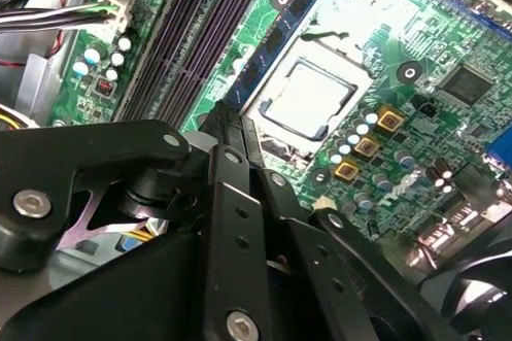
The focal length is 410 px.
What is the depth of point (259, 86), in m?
0.193
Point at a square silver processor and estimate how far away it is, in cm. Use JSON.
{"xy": [315, 86], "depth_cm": 20.5}
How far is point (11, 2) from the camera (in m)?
0.150
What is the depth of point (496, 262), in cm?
19.0
